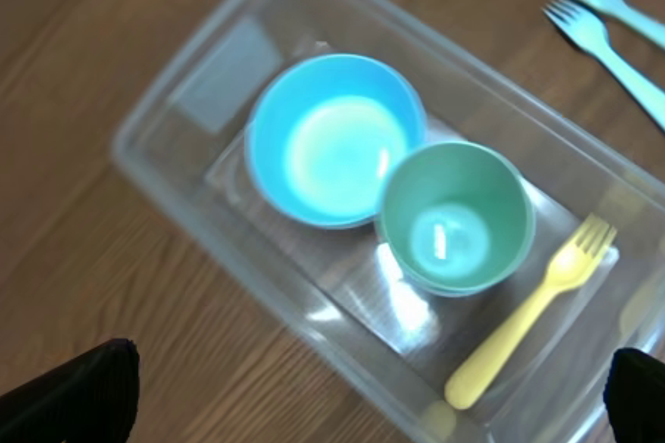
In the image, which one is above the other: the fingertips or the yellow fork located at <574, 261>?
In the image, the yellow fork located at <574, 261> is above the fingertips.
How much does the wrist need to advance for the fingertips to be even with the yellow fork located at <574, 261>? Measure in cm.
Roughly 20.2 centimeters ahead of the tips.
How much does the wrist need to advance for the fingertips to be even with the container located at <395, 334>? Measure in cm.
Roughly 19.7 centimeters ahead of the tips.
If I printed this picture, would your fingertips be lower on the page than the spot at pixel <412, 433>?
No.
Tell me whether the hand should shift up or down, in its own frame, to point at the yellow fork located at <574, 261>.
In the gripper's frame, pointing straight at the yellow fork located at <574, 261> requires the gripper to move down.
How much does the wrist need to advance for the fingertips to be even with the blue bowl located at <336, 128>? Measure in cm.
Roughly 28.2 centimeters ahead of the tips.
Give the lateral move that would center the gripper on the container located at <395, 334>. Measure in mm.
15 millimeters right to line up with the container located at <395, 334>.
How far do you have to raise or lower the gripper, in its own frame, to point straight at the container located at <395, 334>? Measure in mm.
The up/down offset of the container located at <395, 334> from the tool axis, in the end effector's frame, is 172 millimeters down.
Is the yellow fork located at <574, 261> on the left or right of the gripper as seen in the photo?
right
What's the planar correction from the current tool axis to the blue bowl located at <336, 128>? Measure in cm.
To center the blue bowl located at <336, 128> on the tool axis, the gripper moves 3.0 centimeters left and 4.4 centimeters down.
